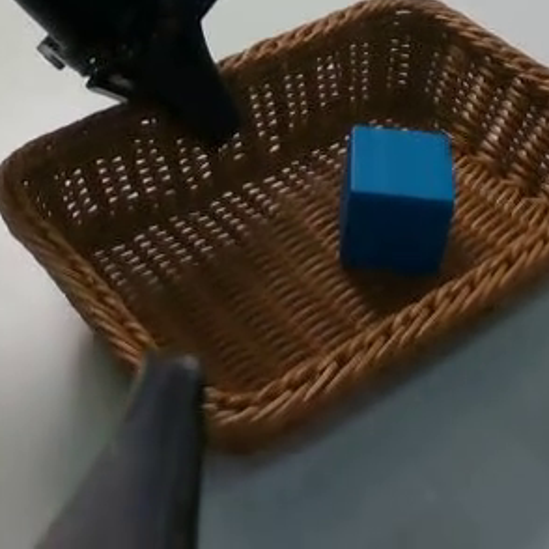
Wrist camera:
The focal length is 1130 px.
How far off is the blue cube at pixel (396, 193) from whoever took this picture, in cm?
54.8 centimetres
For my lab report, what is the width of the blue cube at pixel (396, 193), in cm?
5.3 centimetres
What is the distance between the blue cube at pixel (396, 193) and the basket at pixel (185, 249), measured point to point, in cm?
12.1 centimetres
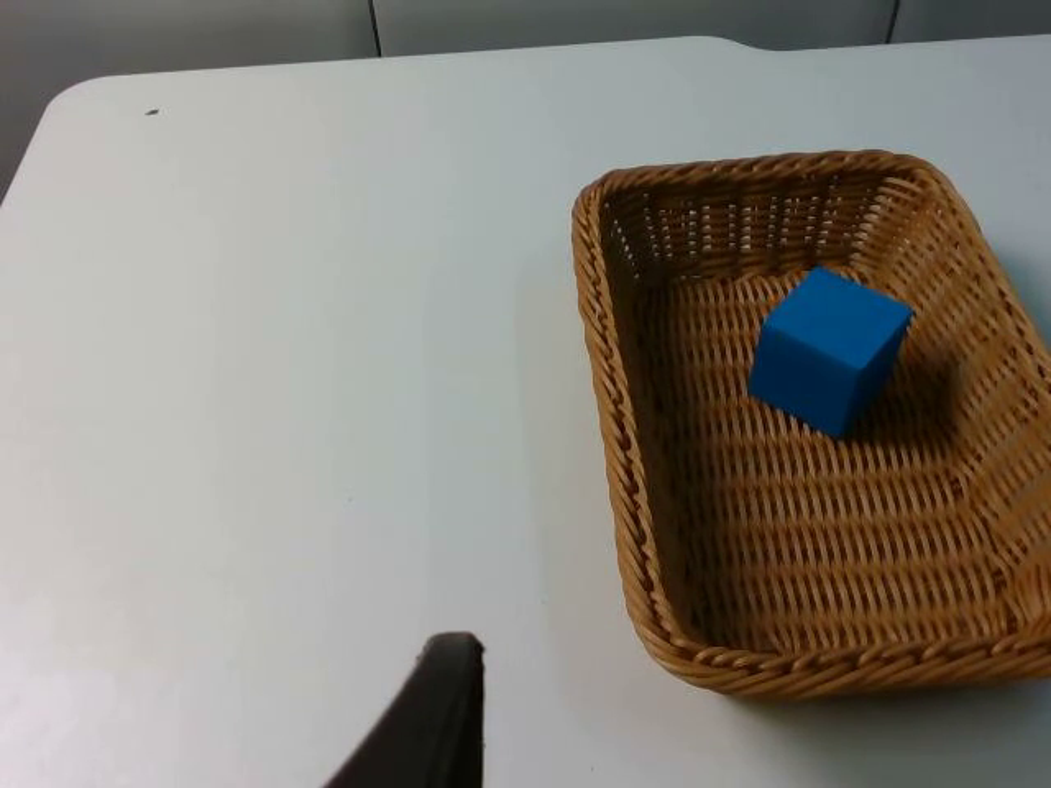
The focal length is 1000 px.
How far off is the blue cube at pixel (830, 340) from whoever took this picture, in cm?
46.2 centimetres
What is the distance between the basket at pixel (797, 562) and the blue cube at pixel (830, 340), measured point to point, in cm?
10.2 centimetres
